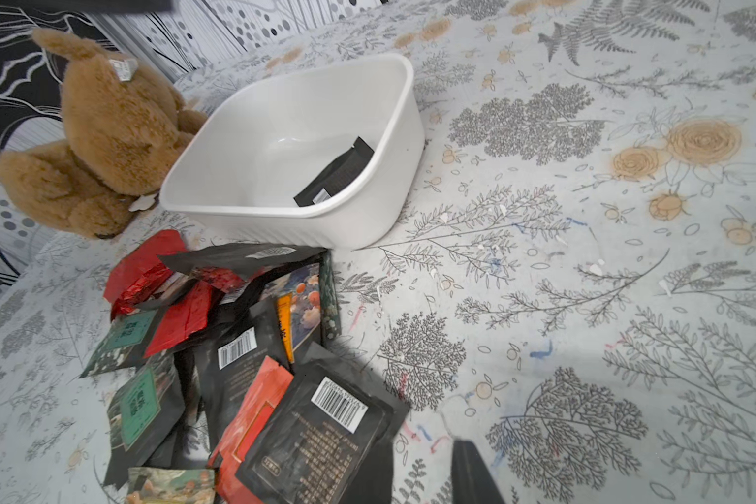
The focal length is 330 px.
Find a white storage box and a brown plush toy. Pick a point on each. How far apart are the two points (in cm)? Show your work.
White storage box: at (293, 119), depth ≈ 37.3 cm
Brown plush toy: at (50, 187), depth ≈ 37.3 cm
Offset across the image ≈ 28.4 cm
Depth offset = 37.3 - 37.3 = 0.0 cm
Total distance = √(offset across the image² + depth offset²) = √(28.4² + 0.0²) = 28.4 cm
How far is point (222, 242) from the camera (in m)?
0.354
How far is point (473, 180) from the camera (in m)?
0.272
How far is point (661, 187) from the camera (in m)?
0.213
